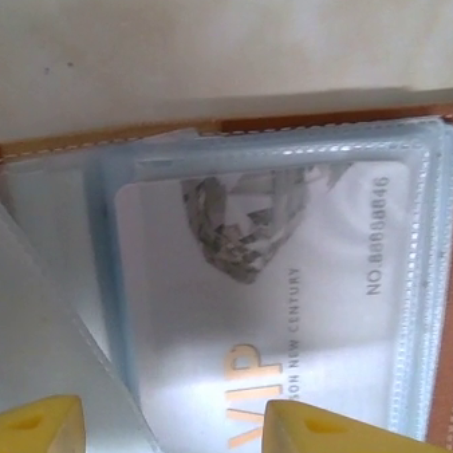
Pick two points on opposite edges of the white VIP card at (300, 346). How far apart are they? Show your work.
Actual span ≈ 5.6 cm
Edges: (130, 364), (396, 337)
Span in the image = √((396 - 130)² + (364 - 337)²) = 267 px
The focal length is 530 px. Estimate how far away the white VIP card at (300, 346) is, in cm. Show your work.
Distance from the camera = focal length · actual span / span in the image = 530 · 5.6 / 267 = 11.1 cm
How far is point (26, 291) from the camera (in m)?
0.100
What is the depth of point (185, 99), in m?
0.104
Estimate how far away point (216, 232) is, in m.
0.100
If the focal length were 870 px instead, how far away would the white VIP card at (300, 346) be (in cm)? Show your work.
Distance from the camera = focal length · actual span / span in the image = 870 · 5.6 / 267 = 18.2 cm
